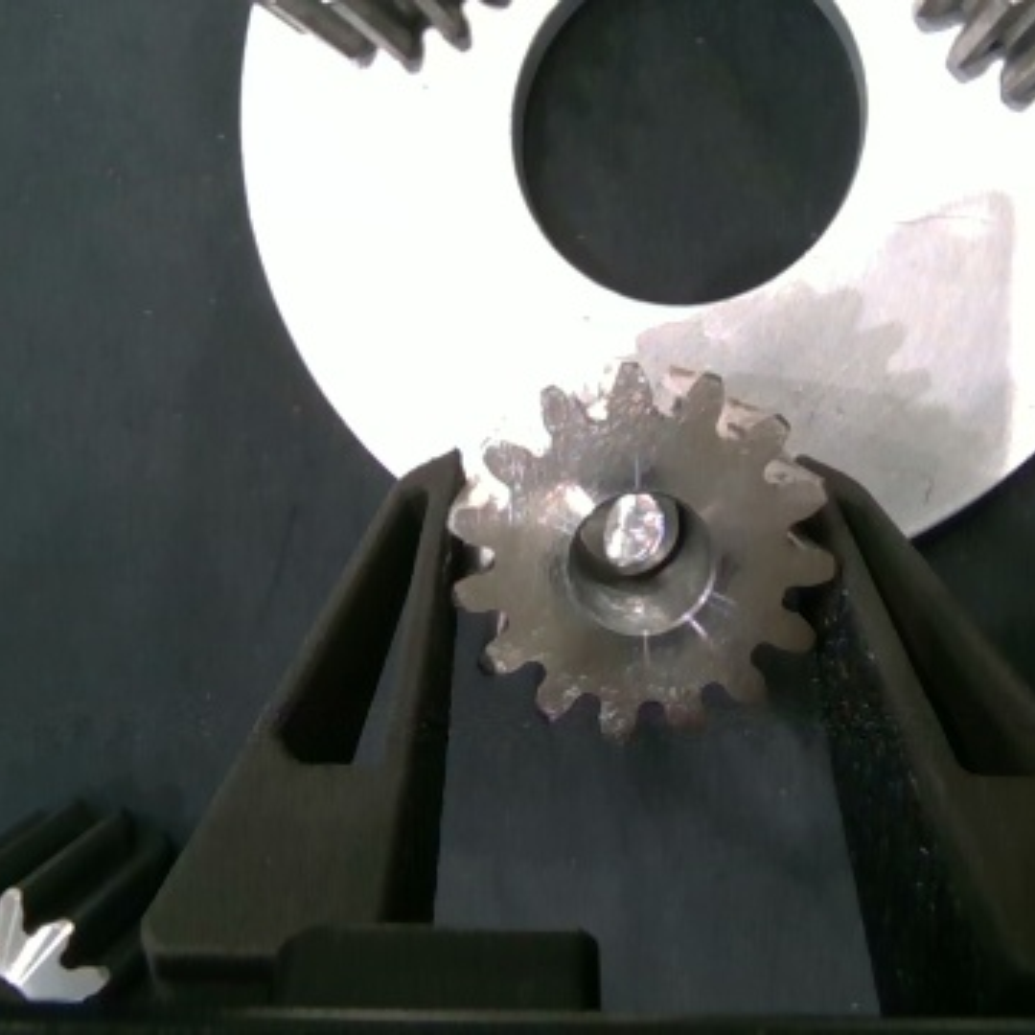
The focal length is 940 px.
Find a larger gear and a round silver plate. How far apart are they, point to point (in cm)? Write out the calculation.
Larger gear: pixel (633, 530), depth ≈ 10.6 cm
Round silver plate: pixel (927, 343), depth ≈ 13.8 cm
Difference in the image plane ≈ 5.4 cm
Depth difference = 13.8 - 10.6 = 3.2 cm
Distance = sqrt(difference in the image plane^2 + depth difference^2) = sqrt(5.4^2 + 3.2^2) = 6.3 cm
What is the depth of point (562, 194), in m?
0.146
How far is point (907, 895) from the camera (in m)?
0.081
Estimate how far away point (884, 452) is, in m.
0.142
